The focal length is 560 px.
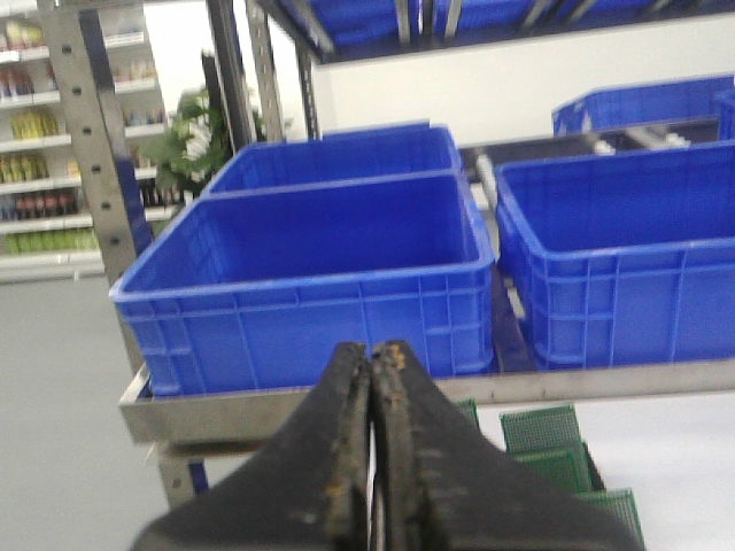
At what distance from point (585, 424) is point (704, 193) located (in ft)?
1.50

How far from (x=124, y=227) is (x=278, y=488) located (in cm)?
73.8

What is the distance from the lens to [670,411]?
60.1cm

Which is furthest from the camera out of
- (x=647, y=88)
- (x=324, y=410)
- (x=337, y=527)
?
(x=647, y=88)

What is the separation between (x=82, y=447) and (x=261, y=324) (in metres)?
1.76

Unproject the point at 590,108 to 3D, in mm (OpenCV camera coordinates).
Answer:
(730, -465, 1862)

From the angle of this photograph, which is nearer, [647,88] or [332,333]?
[332,333]

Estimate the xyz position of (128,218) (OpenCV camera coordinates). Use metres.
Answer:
(-0.311, -0.041, 0.732)

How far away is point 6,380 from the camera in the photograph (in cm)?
259.0

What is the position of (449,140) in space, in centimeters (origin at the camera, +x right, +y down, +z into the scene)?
(14.8, -20.0, 102.9)

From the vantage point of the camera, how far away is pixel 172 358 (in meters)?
0.65

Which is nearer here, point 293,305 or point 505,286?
point 293,305

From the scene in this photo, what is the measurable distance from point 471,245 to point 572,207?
0.26 meters

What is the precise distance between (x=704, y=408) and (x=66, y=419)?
89.20 inches

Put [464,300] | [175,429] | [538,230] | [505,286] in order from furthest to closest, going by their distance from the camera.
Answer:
1. [538,230]
2. [505,286]
3. [175,429]
4. [464,300]

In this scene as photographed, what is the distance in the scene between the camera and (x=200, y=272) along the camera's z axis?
853 millimetres

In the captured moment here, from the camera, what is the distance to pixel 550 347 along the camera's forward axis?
63.3 centimetres

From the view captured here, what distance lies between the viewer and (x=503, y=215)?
77.1 centimetres

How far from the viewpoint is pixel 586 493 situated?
1.324 ft

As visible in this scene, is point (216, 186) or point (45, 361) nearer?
point (216, 186)

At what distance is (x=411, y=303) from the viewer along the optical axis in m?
0.61

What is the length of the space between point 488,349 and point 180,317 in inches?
13.78

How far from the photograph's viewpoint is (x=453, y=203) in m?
0.86
